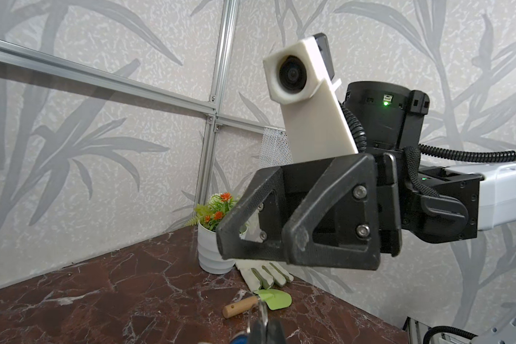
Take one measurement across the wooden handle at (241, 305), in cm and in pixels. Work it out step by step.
Real size ~ 8.5 cm
Endpoints: (222, 313), (258, 300)
Apparent size = sqrt((258 - 222)**2 + (313 - 300)**2) = 38 px
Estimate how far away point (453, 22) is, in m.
0.544
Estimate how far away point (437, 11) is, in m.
0.555
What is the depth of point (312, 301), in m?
0.621
